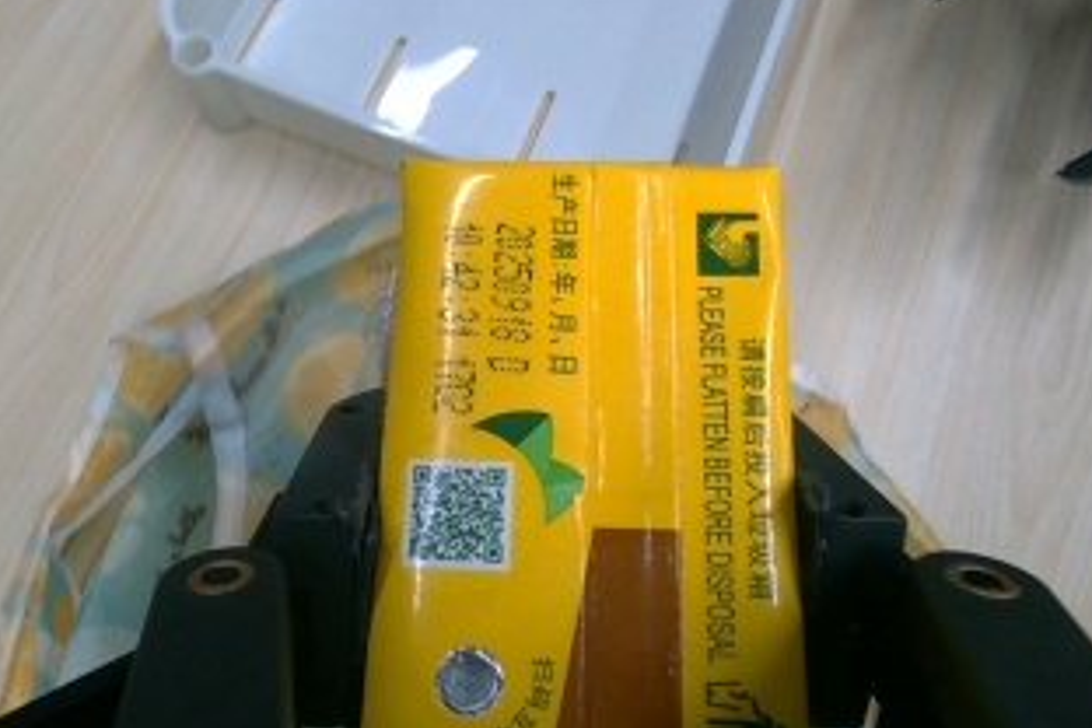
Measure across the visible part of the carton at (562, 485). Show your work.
Physical size ≈ 4.2 cm
Endpoints: (382, 481), (792, 491)
Size in pixels = √((792 - 382)² + (491 - 481)²) = 410 px
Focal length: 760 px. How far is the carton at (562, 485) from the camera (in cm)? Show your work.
Depth = focal length · physical size / size in pixels = 760 · 4.2 / 410 = 7.8 cm
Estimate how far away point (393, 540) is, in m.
0.076
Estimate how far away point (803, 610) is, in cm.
7.5
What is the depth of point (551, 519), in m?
0.076
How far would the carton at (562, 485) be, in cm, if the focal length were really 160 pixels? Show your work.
Depth = focal length · physical size / size in pixels = 160 · 4.2 / 410 = 1.6 cm
